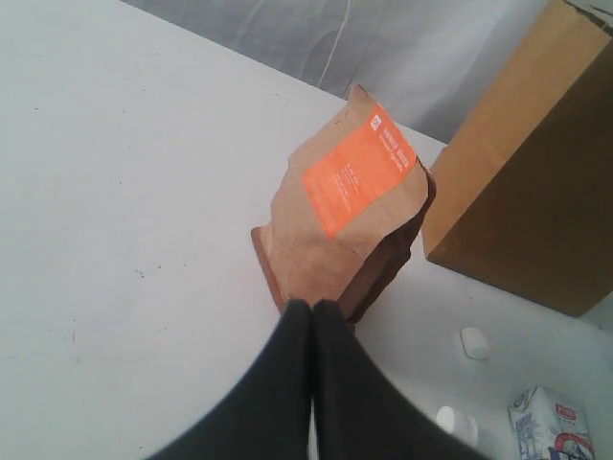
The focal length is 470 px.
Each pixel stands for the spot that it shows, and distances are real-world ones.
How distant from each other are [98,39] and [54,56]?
79 millimetres

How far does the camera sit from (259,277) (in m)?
0.415

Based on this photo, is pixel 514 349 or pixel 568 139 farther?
pixel 514 349

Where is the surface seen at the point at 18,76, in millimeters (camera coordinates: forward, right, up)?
(474, -286, 131)

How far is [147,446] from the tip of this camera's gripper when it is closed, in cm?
21.9

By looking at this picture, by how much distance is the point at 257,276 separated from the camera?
1.363 feet

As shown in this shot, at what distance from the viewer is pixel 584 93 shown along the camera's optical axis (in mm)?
365

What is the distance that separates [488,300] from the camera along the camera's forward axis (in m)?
0.536

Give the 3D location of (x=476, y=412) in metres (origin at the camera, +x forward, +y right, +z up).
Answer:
(0.410, 0.147, -0.176)

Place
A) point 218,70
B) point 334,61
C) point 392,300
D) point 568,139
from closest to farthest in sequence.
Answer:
point 568,139 → point 392,300 → point 218,70 → point 334,61

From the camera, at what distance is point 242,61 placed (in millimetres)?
721

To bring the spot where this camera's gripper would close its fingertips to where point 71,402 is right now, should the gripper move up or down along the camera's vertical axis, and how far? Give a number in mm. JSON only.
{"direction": "down", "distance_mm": 83}

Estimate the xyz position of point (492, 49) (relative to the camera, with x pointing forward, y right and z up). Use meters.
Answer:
(0.760, 0.299, 0.254)

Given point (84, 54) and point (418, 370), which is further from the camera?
point (84, 54)

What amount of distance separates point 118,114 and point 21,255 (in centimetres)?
20.7

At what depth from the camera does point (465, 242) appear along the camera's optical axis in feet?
1.652

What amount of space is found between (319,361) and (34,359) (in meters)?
0.269

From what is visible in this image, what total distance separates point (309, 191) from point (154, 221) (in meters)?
0.143

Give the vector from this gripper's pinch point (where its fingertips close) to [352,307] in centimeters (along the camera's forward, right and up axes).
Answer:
(25.6, 3.6, -4.7)

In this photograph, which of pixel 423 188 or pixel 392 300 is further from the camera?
pixel 392 300

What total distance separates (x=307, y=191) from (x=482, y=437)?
0.249 metres

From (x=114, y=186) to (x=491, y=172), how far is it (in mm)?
341

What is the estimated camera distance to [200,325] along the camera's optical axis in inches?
14.01

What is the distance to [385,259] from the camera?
1.113ft

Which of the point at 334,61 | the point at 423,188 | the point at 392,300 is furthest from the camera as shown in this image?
the point at 334,61

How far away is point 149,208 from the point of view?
41.9cm

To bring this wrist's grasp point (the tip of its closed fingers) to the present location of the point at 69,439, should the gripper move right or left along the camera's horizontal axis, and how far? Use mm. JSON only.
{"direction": "left", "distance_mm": 135}
